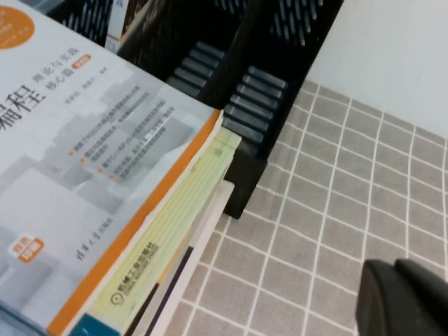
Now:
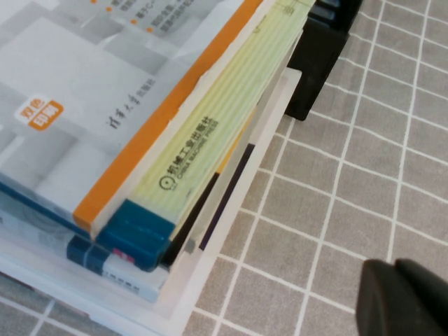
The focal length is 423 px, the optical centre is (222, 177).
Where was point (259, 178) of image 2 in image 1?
[198, 271]
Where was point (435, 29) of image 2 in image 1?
[349, 139]
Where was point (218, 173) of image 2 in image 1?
[158, 284]
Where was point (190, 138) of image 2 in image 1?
[137, 261]
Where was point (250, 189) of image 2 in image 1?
[190, 281]
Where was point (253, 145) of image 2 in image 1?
[192, 248]
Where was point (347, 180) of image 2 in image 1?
[271, 273]
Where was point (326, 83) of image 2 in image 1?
[258, 187]
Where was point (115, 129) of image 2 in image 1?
[80, 260]
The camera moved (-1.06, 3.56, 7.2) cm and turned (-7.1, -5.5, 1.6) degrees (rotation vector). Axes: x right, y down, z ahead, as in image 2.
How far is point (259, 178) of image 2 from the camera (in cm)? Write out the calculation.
Match in image 1: (198, 271)
Lens distortion: small
Corrected for the turn = (198, 271) rotated by (7.1, 5.5, -1.6) degrees = (241, 217)
Shift in y = 217 - 178 = 39 px
Pixels from centre = 217 - 177 = 40 px
Depth = (focal length * move down - pixels from centre * move ahead) / shift = (423 * 3.56 - 40 * 7.2) / 39 = (1505.88 - 288) / 39 = 1217.88 / 39 = 31.2 cm
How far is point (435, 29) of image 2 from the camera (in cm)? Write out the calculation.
Match in image 1: (349, 139)
Lens distortion: small
Corrected for the turn = (349, 139) rotated by (7.1, 5.5, -1.6) degrees = (396, 79)
Shift in y = 79 - 29 = 50 px
Pixels from centre = 79 - 177 = -98 px
Depth = (focal length * move down - pixels from centre * move ahead) / shift = (423 * 3.56 - (-98) * 7.2) / 50 = (1505.88 - (-705.6)) / 50 = 2211.48 / 50 = 44.2 cm
